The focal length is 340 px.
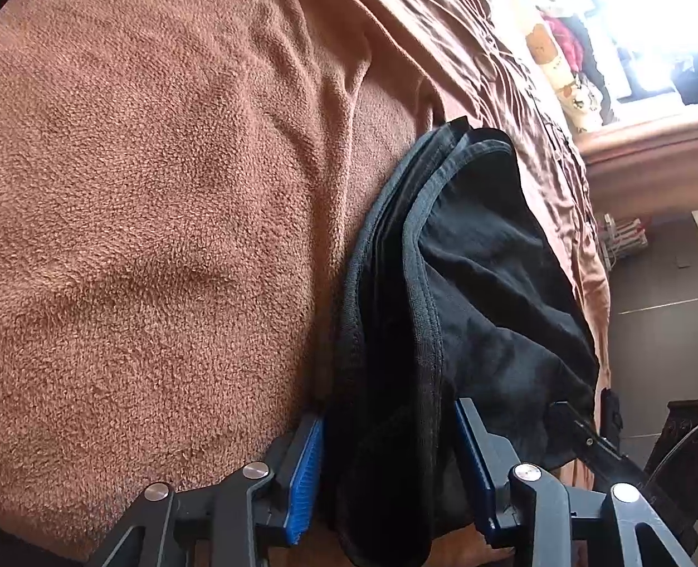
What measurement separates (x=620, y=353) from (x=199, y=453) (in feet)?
6.39

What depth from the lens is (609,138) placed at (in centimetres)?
123.6

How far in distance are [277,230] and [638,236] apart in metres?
2.13

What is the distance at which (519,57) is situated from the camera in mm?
859

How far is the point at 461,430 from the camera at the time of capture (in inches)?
3.59

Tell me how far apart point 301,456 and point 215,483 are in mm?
28

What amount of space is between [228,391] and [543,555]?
0.09m

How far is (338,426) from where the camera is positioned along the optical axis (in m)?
0.11

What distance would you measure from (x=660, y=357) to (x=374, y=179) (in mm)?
1867

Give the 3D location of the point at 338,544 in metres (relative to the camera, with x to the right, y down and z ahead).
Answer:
(-0.007, 0.096, 0.100)

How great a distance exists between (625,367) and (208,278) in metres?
1.92

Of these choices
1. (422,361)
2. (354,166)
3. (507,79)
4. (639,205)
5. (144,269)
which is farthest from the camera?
(639,205)

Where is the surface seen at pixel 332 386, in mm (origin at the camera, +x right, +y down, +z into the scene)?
(-6, 35, 115)

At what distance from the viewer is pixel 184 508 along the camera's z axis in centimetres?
6.2

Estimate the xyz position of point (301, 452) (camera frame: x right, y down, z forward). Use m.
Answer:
(-0.014, 0.045, 0.084)

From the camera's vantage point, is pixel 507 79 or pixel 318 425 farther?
pixel 507 79

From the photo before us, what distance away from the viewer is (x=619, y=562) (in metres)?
0.03

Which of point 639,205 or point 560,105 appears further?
point 639,205

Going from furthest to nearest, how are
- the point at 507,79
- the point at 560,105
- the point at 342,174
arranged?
the point at 560,105 > the point at 507,79 > the point at 342,174

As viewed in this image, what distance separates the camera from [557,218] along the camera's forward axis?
53.5 centimetres

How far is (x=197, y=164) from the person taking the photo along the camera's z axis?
0.10m

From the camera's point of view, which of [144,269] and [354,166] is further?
[354,166]

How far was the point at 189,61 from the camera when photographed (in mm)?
106
